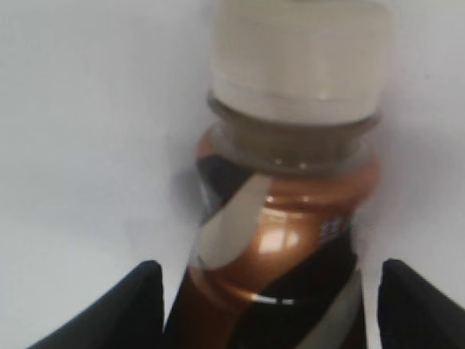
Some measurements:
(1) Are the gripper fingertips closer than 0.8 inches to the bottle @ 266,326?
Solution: no
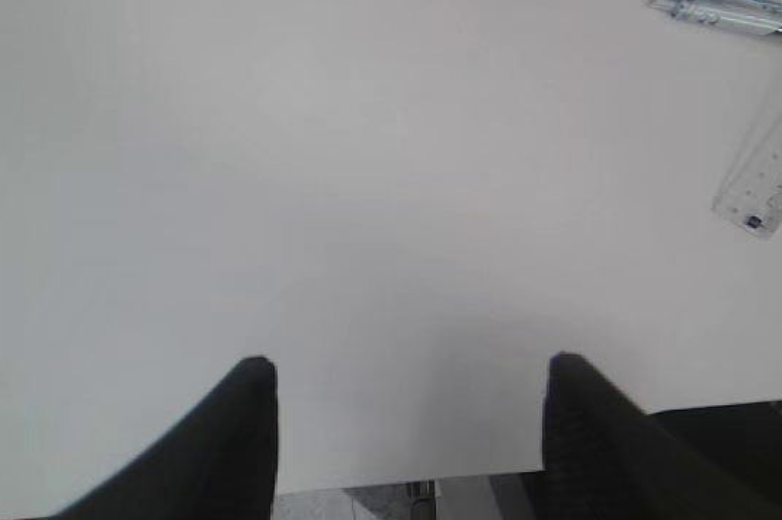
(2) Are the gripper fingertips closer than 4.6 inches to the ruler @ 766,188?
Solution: no
